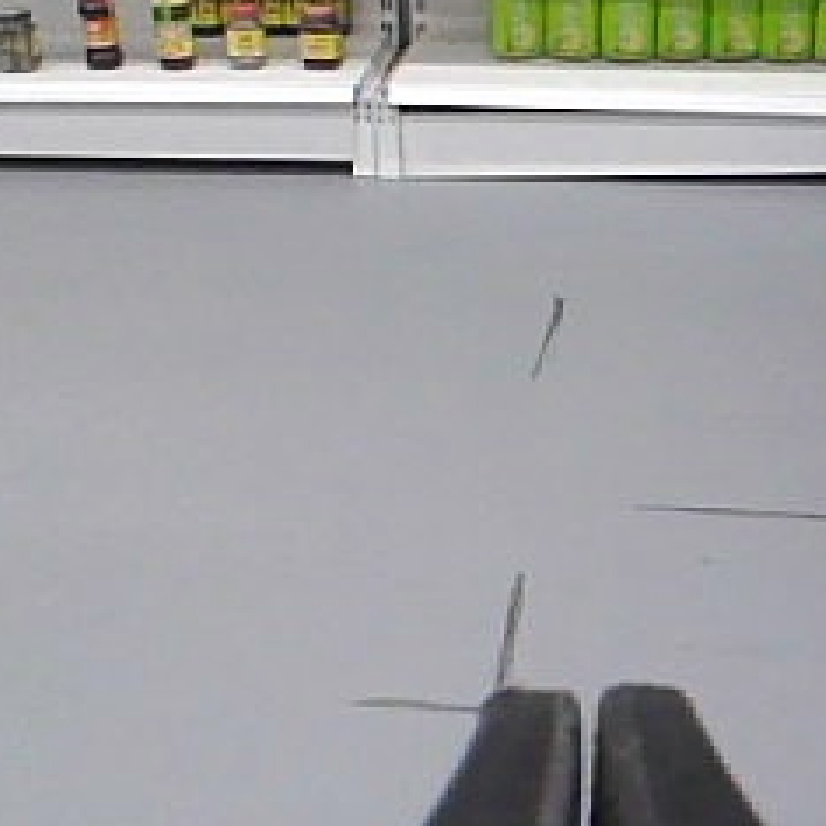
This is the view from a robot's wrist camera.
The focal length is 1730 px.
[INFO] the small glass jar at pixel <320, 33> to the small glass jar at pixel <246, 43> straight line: 14 cm
